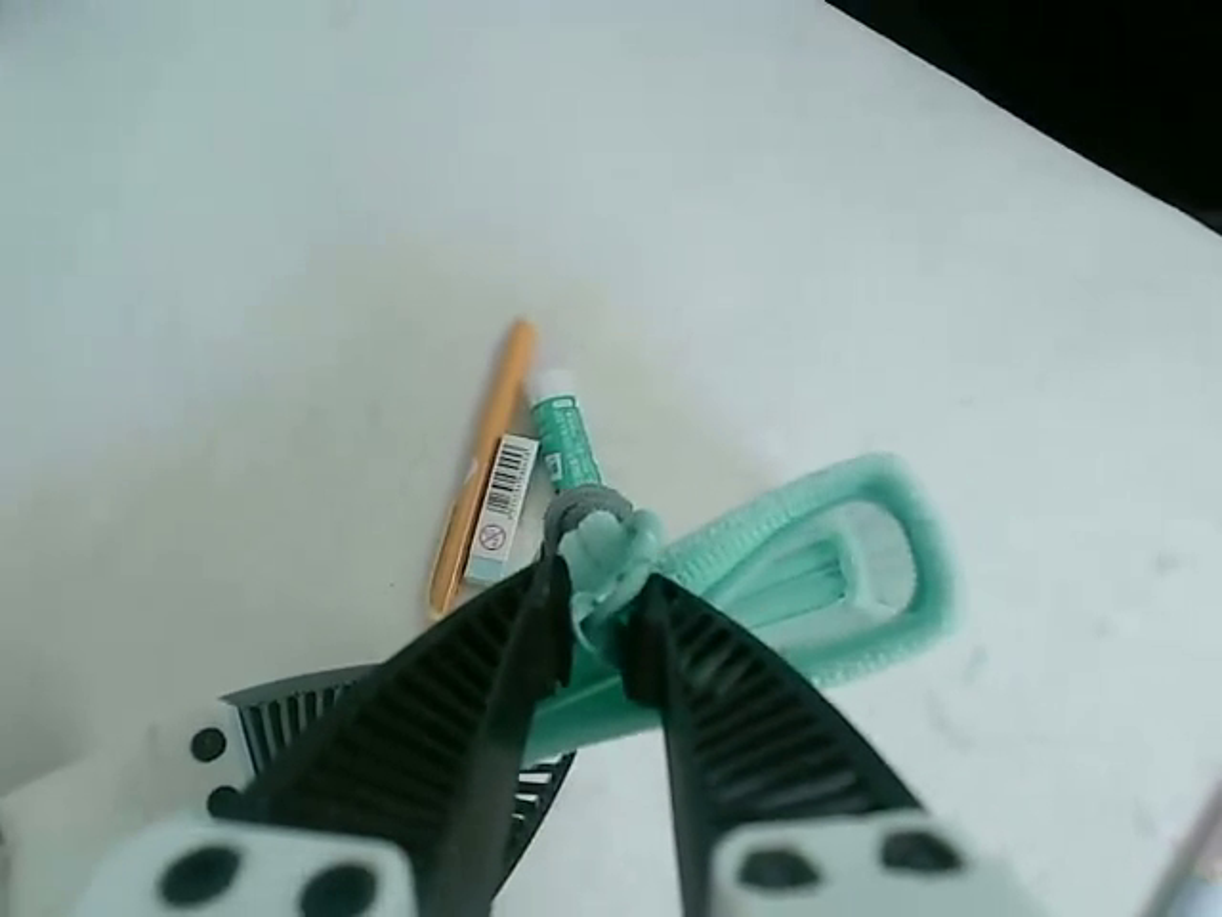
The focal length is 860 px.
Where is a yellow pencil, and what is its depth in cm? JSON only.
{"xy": [520, 348], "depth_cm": 36.5}
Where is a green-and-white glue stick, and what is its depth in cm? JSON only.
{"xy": [566, 449], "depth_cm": 34.3}
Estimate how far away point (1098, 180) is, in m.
0.395
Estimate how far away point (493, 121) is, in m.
0.398
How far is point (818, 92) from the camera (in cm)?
40.6
